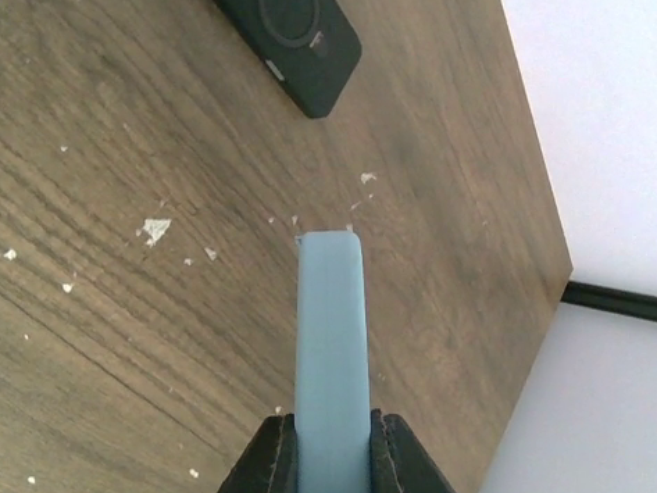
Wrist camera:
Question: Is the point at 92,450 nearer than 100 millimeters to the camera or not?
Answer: No

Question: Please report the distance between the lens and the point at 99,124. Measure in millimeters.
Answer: 282

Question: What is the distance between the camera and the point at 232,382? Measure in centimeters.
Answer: 37.5

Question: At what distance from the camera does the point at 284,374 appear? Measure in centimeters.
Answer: 41.3

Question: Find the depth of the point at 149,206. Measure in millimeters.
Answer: 310

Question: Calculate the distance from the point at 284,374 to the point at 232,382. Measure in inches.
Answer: 1.9

